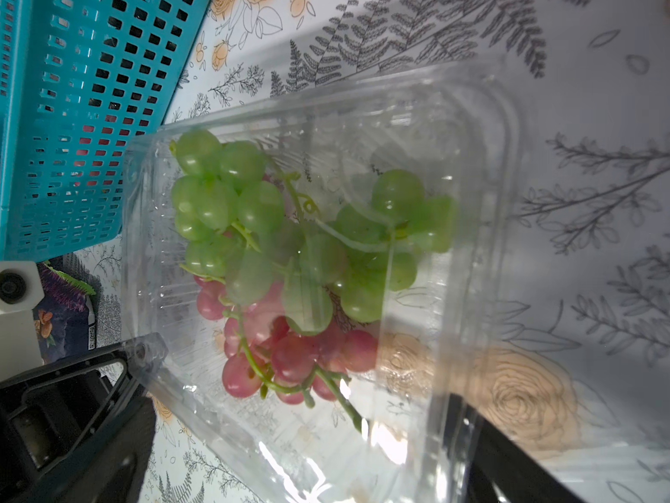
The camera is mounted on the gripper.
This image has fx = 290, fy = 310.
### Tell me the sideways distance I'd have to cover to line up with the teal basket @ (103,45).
left by 4.8 inches

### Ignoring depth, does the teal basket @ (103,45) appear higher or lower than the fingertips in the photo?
higher

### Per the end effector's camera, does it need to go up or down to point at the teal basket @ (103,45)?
up

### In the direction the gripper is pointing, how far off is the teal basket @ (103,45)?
roughly 6.2 inches

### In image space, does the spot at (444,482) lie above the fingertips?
no

